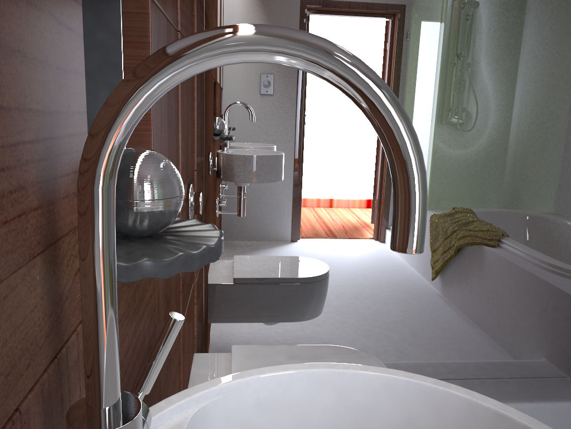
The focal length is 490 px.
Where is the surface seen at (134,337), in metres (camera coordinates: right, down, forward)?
(-0.19, 0.15, 0.61)

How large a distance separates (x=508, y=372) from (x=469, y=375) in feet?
0.52

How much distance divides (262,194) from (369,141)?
41cm

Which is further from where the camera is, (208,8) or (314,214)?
(314,214)

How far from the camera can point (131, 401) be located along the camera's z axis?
295 mm

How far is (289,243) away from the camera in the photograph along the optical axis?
1.74 meters

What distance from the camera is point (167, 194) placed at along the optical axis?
21.1 inches

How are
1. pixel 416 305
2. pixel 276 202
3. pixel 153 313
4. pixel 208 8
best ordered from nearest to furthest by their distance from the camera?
pixel 153 313 → pixel 208 8 → pixel 276 202 → pixel 416 305

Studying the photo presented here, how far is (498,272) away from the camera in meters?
1.84

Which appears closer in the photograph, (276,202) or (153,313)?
(153,313)

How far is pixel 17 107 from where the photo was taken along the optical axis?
0.90 feet

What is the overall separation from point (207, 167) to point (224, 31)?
1435 mm

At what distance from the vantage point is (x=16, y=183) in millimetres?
274

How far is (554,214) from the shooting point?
5.94 ft

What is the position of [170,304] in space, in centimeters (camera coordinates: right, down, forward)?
(-22, 17, 94)

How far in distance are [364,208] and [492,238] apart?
1.63 feet

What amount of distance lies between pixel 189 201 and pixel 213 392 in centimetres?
75

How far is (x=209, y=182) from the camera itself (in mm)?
1667

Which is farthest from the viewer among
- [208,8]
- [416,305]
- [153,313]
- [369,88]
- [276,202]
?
[416,305]

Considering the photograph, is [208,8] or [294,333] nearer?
[208,8]

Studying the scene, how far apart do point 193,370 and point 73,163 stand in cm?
111

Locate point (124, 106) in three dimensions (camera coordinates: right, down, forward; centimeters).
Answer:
(-8, -5, 24)

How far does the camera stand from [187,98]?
1.16 m
